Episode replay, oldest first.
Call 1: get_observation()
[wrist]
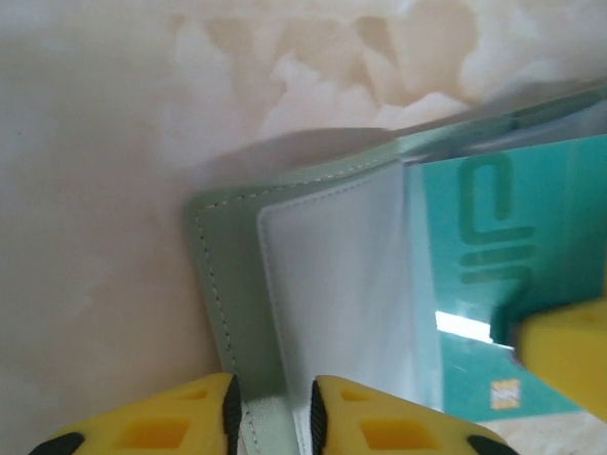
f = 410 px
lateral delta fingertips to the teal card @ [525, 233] right 7.0 cm
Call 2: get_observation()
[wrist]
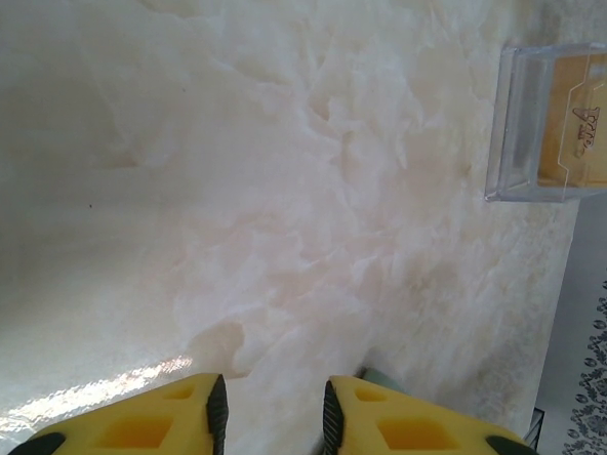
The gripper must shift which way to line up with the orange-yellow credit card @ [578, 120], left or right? right
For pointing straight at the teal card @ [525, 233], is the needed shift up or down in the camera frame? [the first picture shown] up
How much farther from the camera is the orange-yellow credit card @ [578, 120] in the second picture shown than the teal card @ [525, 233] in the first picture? 17.5 cm
